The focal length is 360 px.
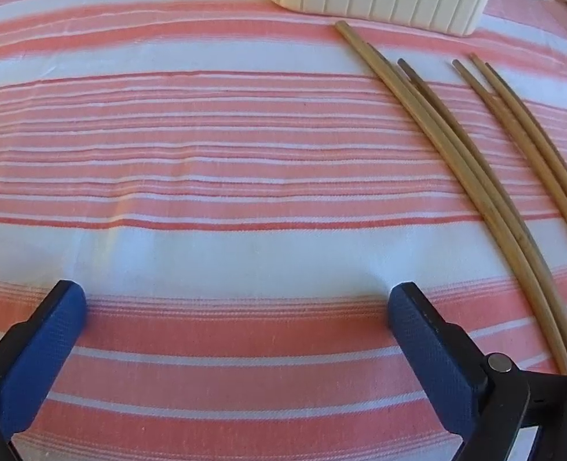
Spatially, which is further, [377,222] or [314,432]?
[377,222]

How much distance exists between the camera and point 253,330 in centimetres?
10.9

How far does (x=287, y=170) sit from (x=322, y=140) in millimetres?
22

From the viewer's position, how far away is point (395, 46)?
0.598ft

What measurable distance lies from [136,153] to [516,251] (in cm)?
16.4

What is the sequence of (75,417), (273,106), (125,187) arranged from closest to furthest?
(75,417) → (125,187) → (273,106)

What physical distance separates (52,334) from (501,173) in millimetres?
191

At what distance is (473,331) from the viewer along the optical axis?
11.5 cm

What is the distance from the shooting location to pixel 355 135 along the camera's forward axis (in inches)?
5.82

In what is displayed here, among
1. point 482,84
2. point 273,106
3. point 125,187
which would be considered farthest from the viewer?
point 482,84

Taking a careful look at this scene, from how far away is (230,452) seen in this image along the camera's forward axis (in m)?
0.091

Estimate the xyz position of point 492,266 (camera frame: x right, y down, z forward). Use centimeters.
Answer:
(8.5, 1.7, 12.7)

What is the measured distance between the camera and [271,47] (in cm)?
16.8

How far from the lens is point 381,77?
165mm

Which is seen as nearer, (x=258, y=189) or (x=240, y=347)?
(x=240, y=347)

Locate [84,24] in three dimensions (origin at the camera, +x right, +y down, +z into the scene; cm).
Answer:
(-11.9, -12.3, 16.6)

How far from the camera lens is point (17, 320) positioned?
9.6 cm

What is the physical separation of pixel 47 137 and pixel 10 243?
0.171 ft

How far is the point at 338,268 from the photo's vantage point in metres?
0.121

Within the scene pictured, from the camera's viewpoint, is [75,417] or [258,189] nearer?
[75,417]

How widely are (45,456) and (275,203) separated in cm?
12.1

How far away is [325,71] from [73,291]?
14.8cm

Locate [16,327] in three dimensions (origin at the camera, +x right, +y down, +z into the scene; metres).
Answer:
(-0.068, 0.028, 0.073)
